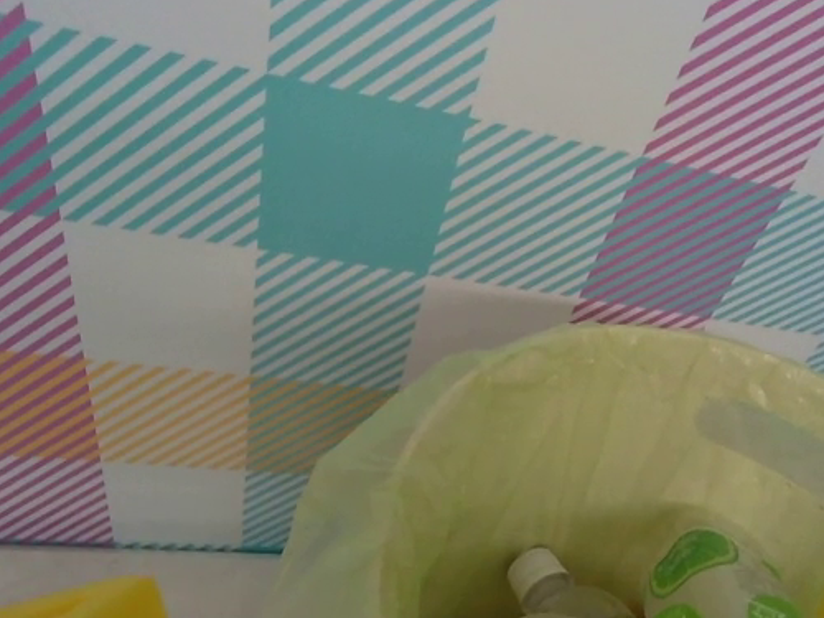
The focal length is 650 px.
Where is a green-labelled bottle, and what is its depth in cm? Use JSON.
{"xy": [717, 602], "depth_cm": 26.3}
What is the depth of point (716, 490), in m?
0.323
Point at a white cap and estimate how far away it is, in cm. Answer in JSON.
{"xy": [539, 574], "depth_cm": 30.5}
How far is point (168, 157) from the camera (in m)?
0.286
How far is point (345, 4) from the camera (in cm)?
25.4
